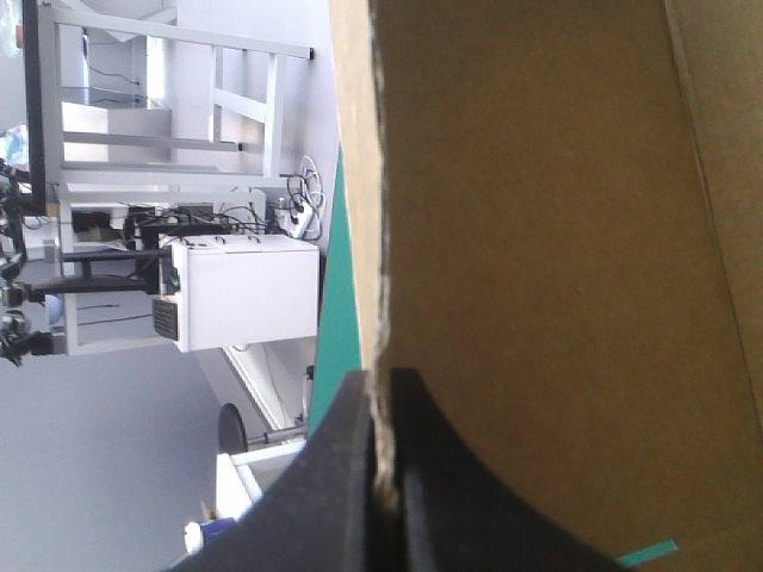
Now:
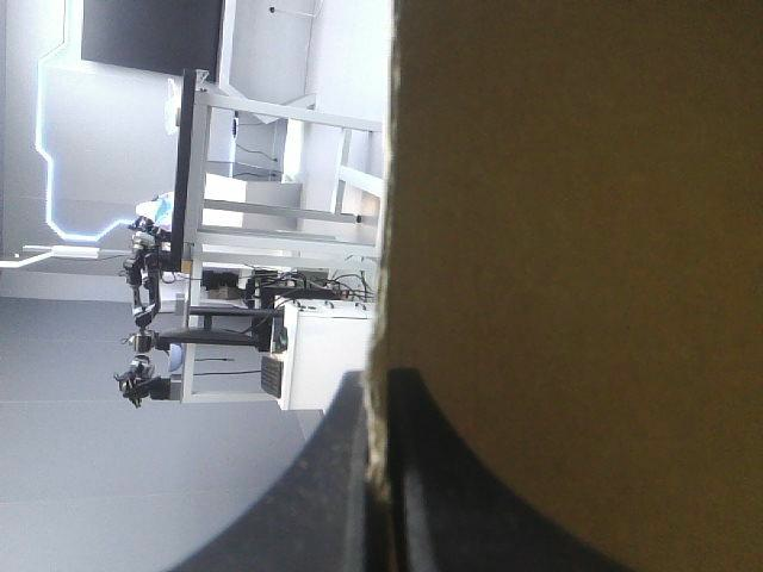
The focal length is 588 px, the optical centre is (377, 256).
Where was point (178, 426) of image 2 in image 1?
[65, 378]
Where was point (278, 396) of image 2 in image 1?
[175, 338]
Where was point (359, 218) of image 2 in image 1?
[241, 146]
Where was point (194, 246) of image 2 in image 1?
[59, 185]
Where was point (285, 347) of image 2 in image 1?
[177, 288]
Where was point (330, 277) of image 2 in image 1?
[217, 210]
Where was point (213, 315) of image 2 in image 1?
[91, 260]
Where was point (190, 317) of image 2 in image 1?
[64, 265]
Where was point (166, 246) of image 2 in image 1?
[25, 187]
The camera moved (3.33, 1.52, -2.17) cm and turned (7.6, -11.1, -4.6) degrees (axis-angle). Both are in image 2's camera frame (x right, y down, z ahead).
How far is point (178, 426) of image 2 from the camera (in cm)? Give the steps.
Same point in image 1: (65, 378)
Lens distortion: small
With the camera's turn undone = (65, 378) rotated by (-7.6, 11.1, 4.6) degrees = (180, 429)
Disparity in y = 429 - 426 = 3 px, too small to triangulate
Depth by eye ≈ 354.2 cm
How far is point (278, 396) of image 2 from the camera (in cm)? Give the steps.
Same point in image 1: (175, 338)
Lens distortion: small
With the camera's turn undone = (175, 338) rotated by (-7.6, 11.1, 4.6) degrees = (284, 402)
Disparity in x = 284 - 278 = 6 px, too small to triangulate
Depth by eye ≈ 256.0 cm
